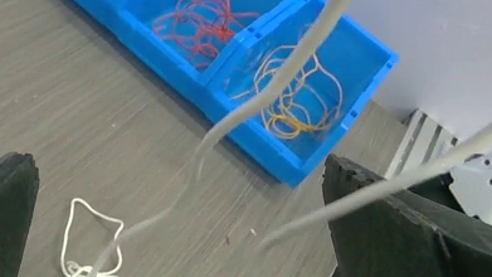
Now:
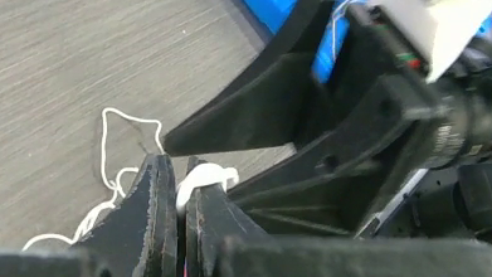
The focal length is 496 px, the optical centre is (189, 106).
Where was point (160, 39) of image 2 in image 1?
[91, 137]
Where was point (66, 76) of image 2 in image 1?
hidden
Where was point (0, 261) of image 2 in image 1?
on the gripper
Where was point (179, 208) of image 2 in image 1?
moved
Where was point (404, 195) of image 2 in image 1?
hidden
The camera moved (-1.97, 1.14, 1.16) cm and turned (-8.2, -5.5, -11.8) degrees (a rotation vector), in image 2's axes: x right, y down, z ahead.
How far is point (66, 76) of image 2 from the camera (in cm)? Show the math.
In image 1: hidden, so can't triangulate
Estimated depth: about 46.7 cm
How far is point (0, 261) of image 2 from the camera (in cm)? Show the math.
In image 1: it moves with the camera, so can't triangulate
Estimated depth: about 3.4 cm
